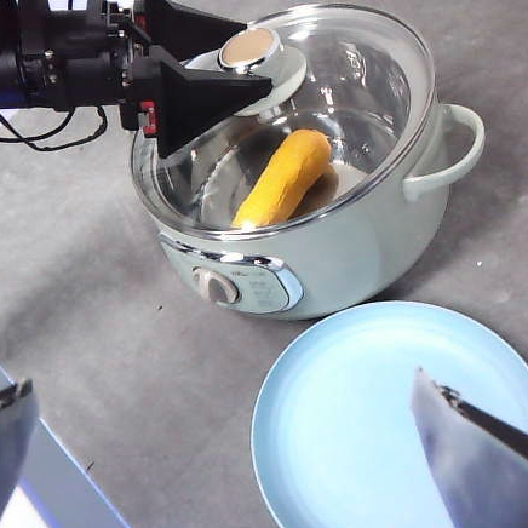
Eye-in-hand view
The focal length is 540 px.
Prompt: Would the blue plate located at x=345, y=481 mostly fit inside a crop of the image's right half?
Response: Yes

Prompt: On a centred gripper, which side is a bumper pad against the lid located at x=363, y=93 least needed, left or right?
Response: Left

